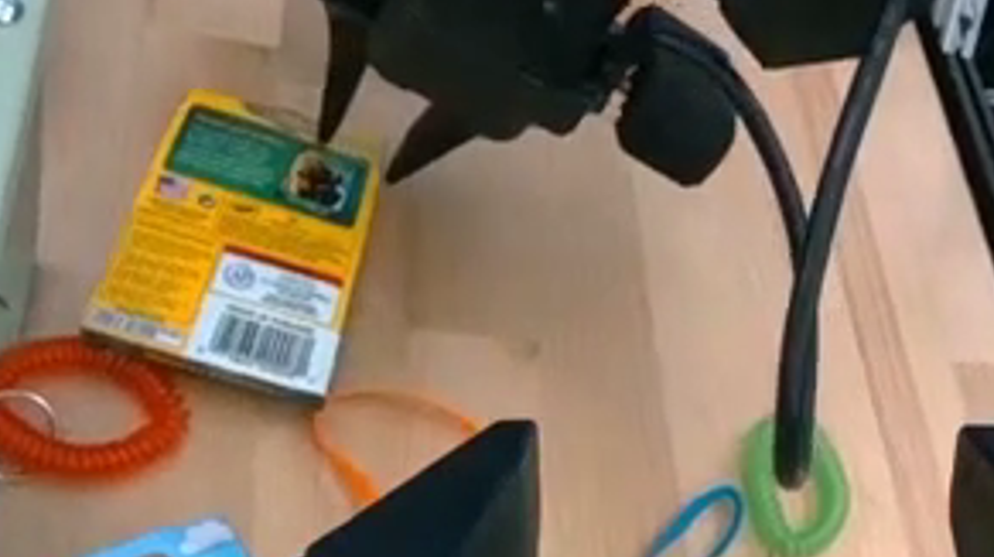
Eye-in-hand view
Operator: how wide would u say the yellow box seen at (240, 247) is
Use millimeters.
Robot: The yellow box seen at (240, 247): about 69 millimeters.
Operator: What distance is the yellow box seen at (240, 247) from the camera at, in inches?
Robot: The yellow box seen at (240, 247) sits about 13.5 inches away.
